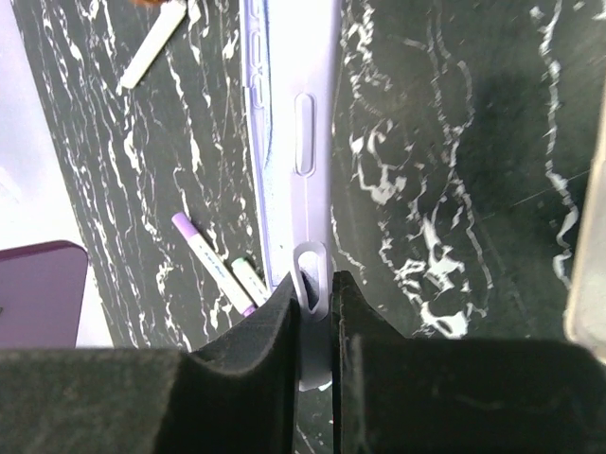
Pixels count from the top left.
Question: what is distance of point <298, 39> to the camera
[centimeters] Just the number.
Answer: 8.3

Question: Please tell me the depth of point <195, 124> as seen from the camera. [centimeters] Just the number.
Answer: 34.2

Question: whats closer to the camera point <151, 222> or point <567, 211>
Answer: point <567, 211>

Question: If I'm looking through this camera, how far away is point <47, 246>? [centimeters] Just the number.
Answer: 18.3

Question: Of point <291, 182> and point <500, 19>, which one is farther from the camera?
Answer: point <500, 19>

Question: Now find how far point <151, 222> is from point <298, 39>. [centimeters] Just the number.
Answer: 40.9

